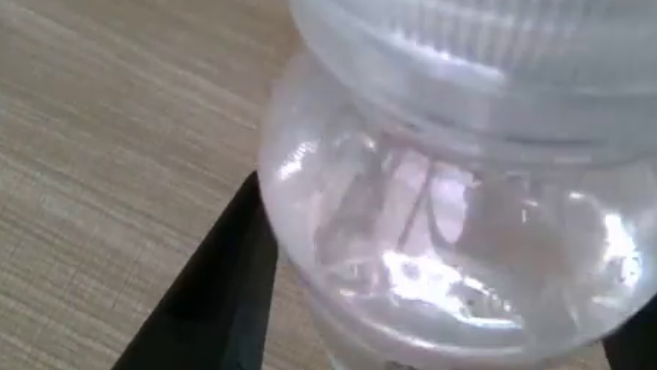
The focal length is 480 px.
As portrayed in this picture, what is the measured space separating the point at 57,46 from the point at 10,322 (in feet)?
0.460

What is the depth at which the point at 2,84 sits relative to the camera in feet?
0.870

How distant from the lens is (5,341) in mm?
227

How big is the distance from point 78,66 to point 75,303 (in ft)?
0.398

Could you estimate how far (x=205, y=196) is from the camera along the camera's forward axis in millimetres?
236

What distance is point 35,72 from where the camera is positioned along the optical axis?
0.870ft

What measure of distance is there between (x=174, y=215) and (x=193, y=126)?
0.149 ft

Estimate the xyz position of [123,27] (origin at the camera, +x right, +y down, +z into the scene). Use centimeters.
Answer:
(-10.7, -8.3, 26.8)

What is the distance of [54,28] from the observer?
0.893ft

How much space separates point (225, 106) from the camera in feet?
0.815

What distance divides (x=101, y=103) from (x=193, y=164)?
0.197 feet

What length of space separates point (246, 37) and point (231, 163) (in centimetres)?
7.0

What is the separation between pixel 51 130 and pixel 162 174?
2.48 inches

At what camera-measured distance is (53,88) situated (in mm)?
261

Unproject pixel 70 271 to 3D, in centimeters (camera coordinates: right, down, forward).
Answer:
(-11.8, 4.0, 23.3)

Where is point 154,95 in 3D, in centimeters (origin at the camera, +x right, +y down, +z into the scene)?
(-8.7, -4.5, 25.4)

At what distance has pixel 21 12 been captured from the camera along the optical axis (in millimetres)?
277

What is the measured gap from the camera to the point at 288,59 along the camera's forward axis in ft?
0.825
